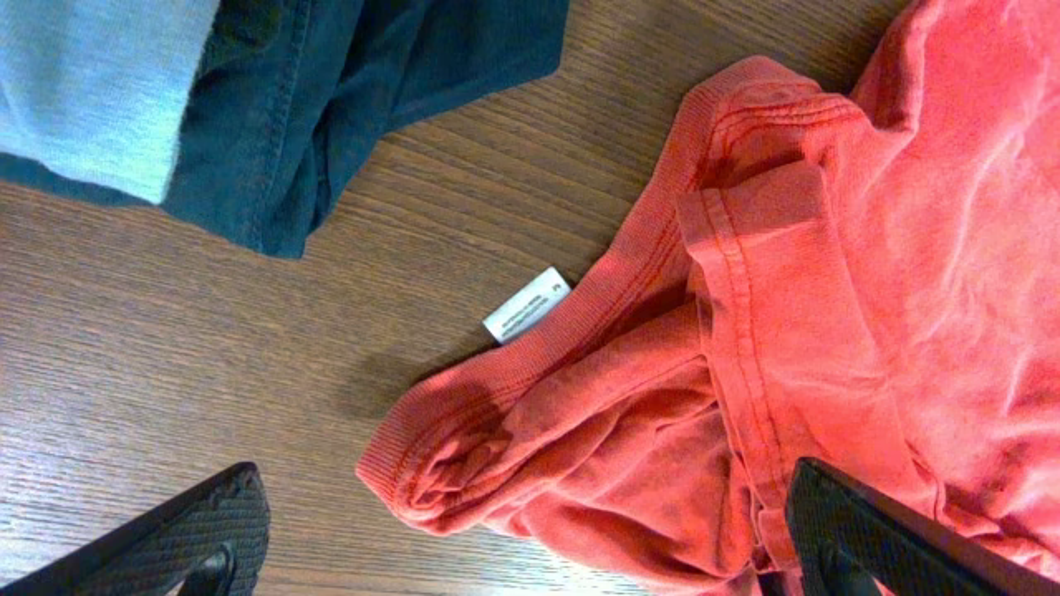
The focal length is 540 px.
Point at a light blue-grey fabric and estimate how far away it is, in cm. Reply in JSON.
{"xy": [96, 55], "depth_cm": 9.8}
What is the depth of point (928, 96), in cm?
20.3
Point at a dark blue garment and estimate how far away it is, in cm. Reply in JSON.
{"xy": [366, 65], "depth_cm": 14.4}
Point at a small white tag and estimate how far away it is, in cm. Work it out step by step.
Pixel: (547, 290)
Opposite edges: (494, 334), (562, 278)
Span in the image = sqrt((562 - 494)^2 + (334 - 278)^2) = 88 px
Real span ≈ 3.3 cm
Distance = focal length * real span / span in the image = 540 * 3.3 / 88 = 20.2 cm
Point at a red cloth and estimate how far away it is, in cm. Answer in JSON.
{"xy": [812, 312], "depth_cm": 17.1}
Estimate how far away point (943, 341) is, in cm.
23.7
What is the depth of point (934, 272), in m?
0.224
